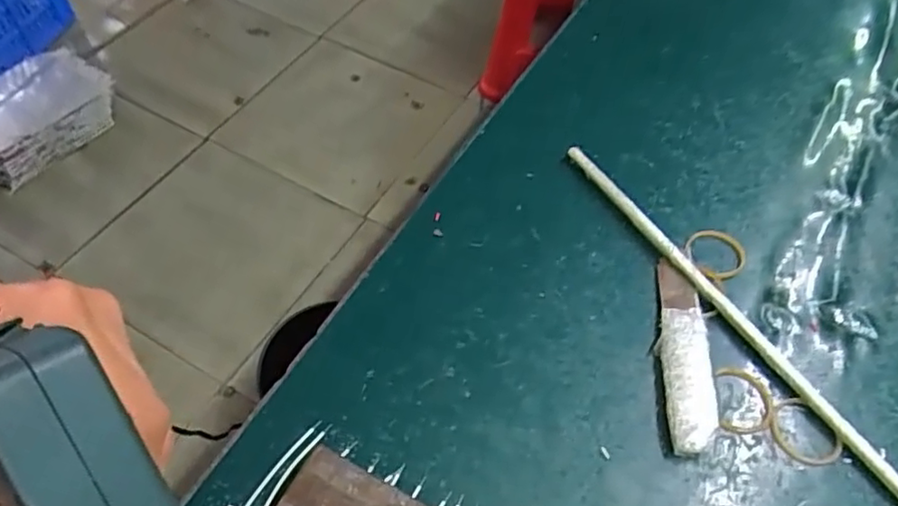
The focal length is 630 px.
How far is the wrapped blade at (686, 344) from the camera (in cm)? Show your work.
Endpoints: (665, 259), (693, 455)
Real size: about 9.0 cm
Size in the image = sqrt((693 - 665)^2 + (455 - 259)^2) = 198 px
Depth = focal length * real size / size in the image = 630 * 9.0 / 198 = 28.6 cm
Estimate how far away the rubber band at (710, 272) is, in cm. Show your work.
Endpoints: (697, 231), (736, 275)
Real size: about 2.9 cm
Size in the image = sqrt((736 - 697)^2 + (275 - 231)^2) = 59 px
Depth = focal length * real size / size in the image = 630 * 2.9 / 59 = 31.0 cm
